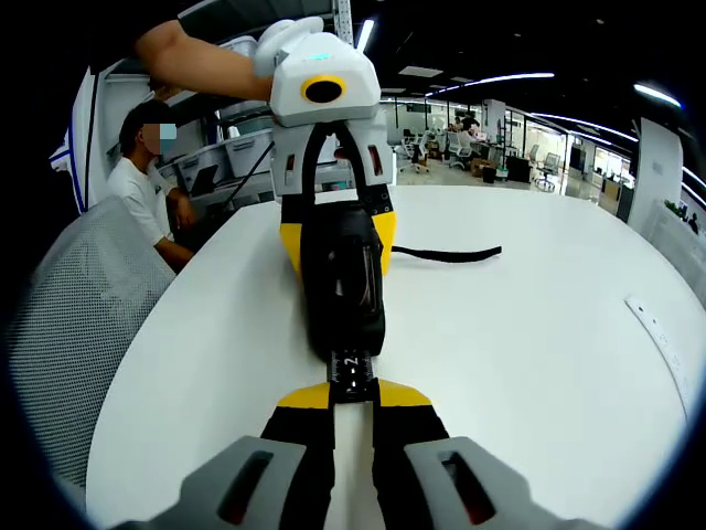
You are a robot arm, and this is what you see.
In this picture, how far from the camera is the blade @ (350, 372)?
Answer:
5.0 in.
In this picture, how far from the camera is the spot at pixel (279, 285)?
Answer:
8.7 in.
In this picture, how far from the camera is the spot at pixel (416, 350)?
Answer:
5.9 in.
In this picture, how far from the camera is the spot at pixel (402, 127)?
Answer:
193.8 in.
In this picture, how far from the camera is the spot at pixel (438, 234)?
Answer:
11.3 in.
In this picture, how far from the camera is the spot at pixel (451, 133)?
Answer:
156.8 in.
